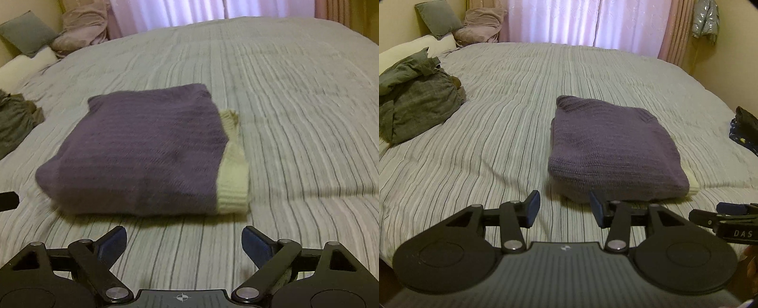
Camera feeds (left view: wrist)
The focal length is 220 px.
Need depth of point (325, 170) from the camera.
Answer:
Approximately 24.3cm
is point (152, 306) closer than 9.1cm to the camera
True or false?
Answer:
True
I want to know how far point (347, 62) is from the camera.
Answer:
Approximately 51.5cm
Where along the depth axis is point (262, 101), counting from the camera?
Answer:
Approximately 39.4cm
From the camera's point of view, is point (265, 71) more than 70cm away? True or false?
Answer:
False
